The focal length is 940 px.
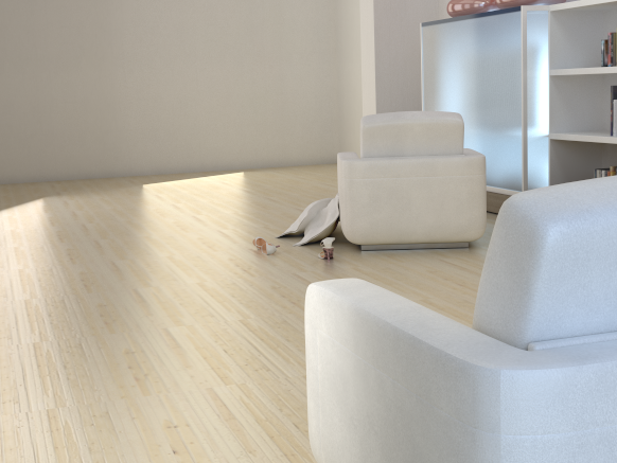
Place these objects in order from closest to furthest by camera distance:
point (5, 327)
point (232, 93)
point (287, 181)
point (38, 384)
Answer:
point (38, 384) < point (5, 327) < point (287, 181) < point (232, 93)

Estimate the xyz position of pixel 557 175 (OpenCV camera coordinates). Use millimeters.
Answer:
(1846, -420, 7030)

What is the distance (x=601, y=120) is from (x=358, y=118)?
193 inches

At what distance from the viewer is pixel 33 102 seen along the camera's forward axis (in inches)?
438

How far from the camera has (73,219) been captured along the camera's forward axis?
779 centimetres

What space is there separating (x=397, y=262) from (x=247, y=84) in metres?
6.90

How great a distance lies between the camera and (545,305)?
1.65m

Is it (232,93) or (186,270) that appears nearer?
(186,270)

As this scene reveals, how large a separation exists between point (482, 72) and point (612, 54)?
1251 mm

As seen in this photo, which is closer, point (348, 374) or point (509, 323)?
point (509, 323)

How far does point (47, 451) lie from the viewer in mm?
2765

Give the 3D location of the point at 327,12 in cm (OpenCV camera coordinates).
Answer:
(24, -286, 1217)

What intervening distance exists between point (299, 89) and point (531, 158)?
5.69 metres

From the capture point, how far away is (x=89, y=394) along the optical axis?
327 cm

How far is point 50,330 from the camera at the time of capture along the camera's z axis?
4177 millimetres

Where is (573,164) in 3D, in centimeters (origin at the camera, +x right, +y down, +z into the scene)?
(197, -50, 706)

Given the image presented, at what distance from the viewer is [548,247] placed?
160 centimetres

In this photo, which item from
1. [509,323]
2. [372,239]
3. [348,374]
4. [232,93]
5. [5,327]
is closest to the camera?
[509,323]

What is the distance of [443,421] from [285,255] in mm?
4161

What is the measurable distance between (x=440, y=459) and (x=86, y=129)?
10.2 m

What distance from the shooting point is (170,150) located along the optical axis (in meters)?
11.8

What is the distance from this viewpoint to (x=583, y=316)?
5.56ft

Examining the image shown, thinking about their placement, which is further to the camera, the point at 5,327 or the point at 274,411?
the point at 5,327
